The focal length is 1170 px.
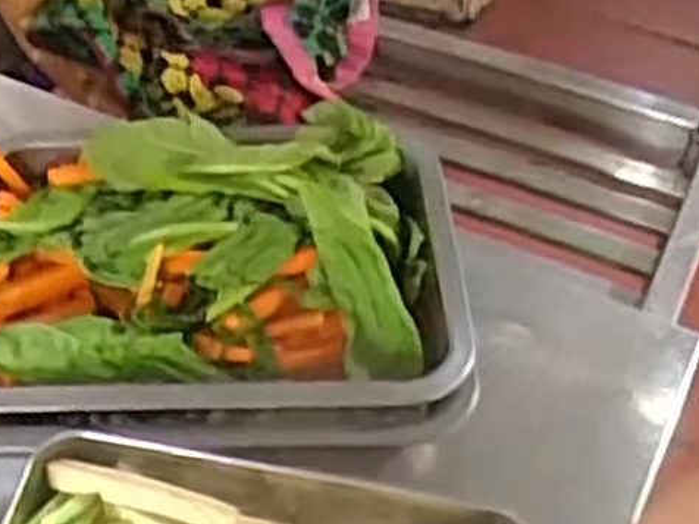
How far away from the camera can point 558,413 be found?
0.604 meters

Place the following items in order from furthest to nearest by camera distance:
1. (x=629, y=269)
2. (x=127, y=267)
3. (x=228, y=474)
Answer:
(x=629, y=269)
(x=127, y=267)
(x=228, y=474)

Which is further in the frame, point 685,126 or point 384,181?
point 685,126

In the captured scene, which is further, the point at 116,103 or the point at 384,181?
the point at 116,103

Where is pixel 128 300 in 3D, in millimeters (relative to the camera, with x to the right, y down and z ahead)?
(-113, 20, 591)

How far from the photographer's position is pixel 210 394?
533 millimetres

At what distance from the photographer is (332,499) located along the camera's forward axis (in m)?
0.523

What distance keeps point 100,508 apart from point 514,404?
0.212 m

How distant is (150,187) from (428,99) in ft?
1.087

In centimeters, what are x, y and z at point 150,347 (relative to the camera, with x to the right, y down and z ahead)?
(-9.6, 4.2, 56.4)

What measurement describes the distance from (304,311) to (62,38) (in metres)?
0.303

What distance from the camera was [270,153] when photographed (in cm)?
60.9

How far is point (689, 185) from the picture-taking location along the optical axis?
2.692 feet

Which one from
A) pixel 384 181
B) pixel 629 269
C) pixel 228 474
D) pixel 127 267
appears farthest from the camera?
pixel 629 269

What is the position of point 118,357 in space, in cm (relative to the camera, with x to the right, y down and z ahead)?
(-11.2, 4.7, 56.2)

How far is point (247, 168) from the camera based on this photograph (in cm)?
60.3

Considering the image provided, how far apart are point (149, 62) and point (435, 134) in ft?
0.697

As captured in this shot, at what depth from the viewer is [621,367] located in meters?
0.626

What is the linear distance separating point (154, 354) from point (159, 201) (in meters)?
0.078

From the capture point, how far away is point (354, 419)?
0.539 m

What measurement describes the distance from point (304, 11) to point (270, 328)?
1.130ft

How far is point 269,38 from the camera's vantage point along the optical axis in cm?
83.5
